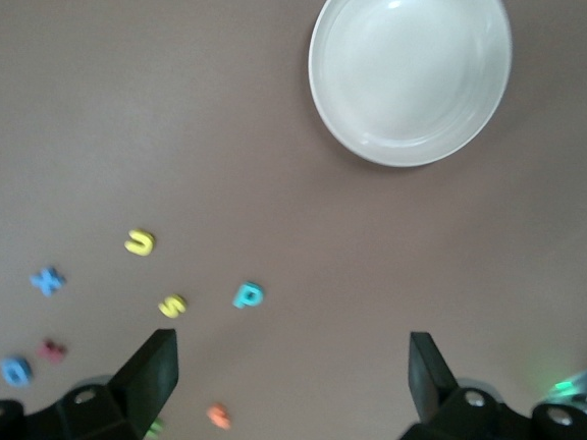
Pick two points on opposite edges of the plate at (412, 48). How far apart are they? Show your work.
Real size: about 20.0 cm
Opposite edges: (309, 59), (511, 59)
Size in the image = 511 - 309 = 202 px
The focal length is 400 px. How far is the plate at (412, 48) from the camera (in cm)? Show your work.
Depth = focal length * real size / size in the image = 400 * 20.0 / 202 = 39.6 cm
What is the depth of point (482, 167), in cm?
44.0
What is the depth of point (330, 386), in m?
0.51
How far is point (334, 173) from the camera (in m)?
0.43
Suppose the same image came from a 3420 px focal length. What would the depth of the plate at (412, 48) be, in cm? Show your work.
Depth = focal length * real size / size in the image = 3420 * 20.0 / 202 = 338.6 cm
